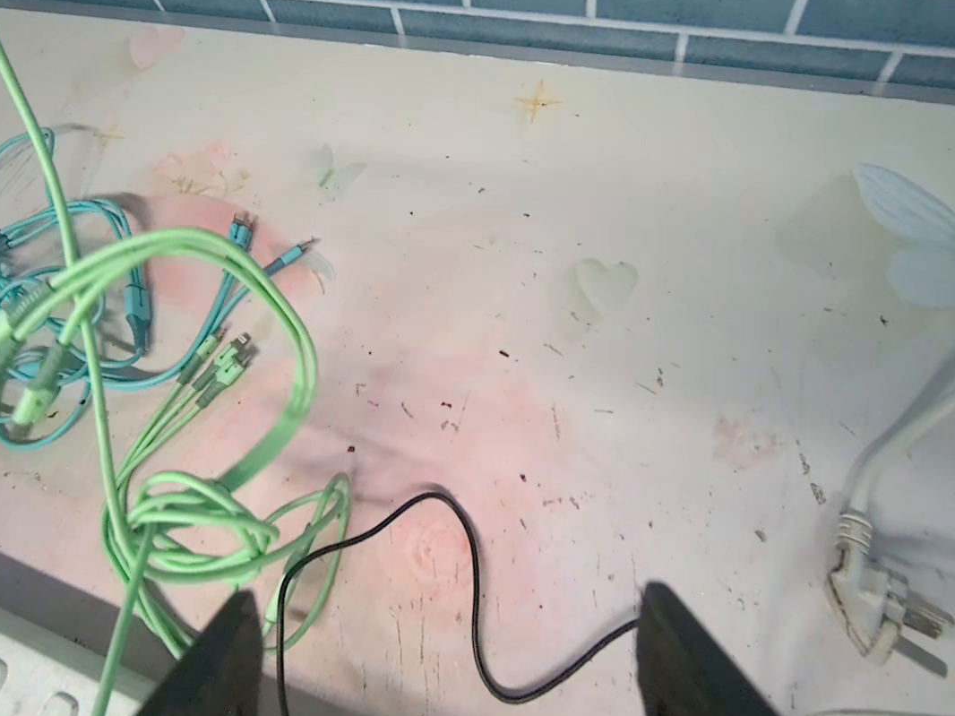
**Which horizontal way, in image terms, does the white plug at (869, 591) need to be moved to align with the gripper?**
left

**Would the fingertips move past the white plug with the gripper advancing 200 mm?**
Yes.

